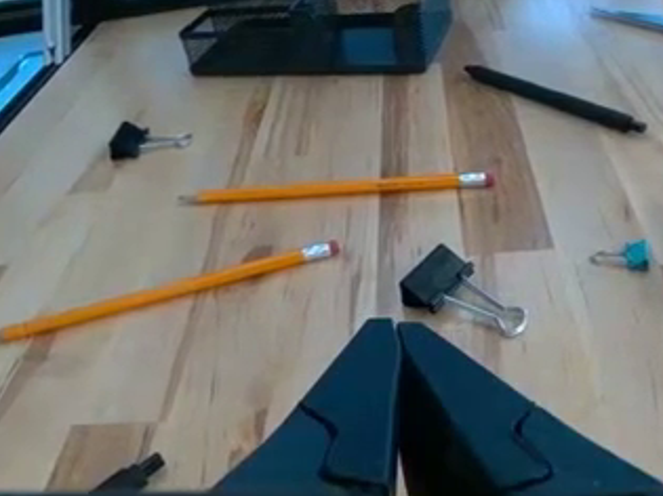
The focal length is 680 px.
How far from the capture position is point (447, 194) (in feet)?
1.261

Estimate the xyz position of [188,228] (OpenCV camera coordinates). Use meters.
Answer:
(-0.084, -0.012, 0.402)

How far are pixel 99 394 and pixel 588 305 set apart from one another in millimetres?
223

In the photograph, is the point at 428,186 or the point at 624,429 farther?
the point at 428,186

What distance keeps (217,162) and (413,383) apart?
38.8 centimetres

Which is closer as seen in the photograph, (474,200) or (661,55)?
(474,200)

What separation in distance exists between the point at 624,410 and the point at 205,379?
0.175m

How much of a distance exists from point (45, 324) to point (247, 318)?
0.349ft

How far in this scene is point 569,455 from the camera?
63mm

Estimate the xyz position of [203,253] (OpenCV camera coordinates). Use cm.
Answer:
(-7.1, 0.3, 38.1)

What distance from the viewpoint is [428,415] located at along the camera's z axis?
7.9 centimetres

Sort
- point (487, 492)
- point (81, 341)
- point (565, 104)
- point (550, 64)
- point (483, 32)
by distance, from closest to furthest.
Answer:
point (487, 492) → point (81, 341) → point (565, 104) → point (550, 64) → point (483, 32)

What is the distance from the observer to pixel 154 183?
0.450 meters

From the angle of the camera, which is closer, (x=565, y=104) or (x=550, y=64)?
(x=565, y=104)

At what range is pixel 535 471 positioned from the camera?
0.061 metres

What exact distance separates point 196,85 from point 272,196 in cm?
19.8

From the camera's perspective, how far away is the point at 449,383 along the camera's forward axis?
0.081m

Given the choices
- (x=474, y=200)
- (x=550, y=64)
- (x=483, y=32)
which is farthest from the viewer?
(x=483, y=32)

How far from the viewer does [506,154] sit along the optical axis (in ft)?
1.333

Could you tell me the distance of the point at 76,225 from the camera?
0.424m

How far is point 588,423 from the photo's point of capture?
0.258 meters

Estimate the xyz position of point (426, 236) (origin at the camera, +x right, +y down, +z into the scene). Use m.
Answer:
(0.050, -0.006, 0.359)

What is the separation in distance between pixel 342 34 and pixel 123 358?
0.350 m
